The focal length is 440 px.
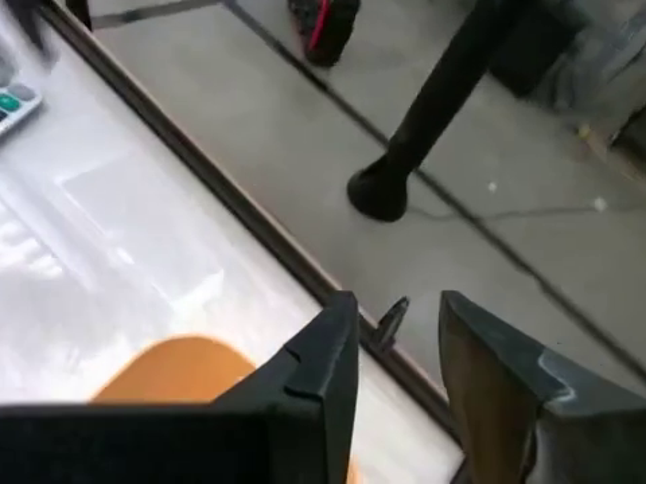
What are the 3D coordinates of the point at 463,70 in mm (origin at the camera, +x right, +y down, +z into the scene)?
(397, -484, 1203)

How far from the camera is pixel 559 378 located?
0.061m

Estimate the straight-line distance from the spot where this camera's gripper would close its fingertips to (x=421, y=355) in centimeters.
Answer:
143.3

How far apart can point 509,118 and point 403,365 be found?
2310mm

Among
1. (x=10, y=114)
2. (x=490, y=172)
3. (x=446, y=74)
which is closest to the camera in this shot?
(x=10, y=114)

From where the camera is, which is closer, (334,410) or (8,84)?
(334,410)

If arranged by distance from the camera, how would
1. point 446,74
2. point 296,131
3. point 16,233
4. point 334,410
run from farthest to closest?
point 296,131 > point 446,74 > point 16,233 > point 334,410

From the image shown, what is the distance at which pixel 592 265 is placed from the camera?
193.4 cm

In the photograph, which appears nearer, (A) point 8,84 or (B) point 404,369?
(B) point 404,369

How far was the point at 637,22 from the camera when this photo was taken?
2.464 metres

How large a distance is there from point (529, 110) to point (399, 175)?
144.9 cm

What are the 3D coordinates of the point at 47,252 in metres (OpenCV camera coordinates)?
(-0.273, 0.010, 0.460)

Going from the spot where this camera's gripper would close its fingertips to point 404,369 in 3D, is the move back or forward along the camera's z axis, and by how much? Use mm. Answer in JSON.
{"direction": "forward", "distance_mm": 374}

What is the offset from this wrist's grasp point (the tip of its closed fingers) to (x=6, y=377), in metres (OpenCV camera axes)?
(-0.288, 0.096, 0.285)

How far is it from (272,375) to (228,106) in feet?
6.195

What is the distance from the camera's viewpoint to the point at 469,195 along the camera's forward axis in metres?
1.950

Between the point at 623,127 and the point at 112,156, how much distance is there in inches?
119.29

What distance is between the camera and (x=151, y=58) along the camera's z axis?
185.4 cm

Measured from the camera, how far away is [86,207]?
0.497m

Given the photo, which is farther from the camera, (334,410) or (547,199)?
(547,199)

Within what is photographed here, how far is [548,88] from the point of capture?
265.3cm

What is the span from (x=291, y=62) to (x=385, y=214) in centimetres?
93.3

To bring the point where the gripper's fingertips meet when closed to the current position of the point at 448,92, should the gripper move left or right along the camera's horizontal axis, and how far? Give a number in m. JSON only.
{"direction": "right", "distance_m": 0.353}

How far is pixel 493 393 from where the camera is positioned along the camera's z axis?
0.073 metres

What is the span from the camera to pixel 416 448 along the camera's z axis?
45.1cm

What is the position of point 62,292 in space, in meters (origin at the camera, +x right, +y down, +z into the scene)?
(-0.249, 0.049, 0.442)

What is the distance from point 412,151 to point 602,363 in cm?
114.7
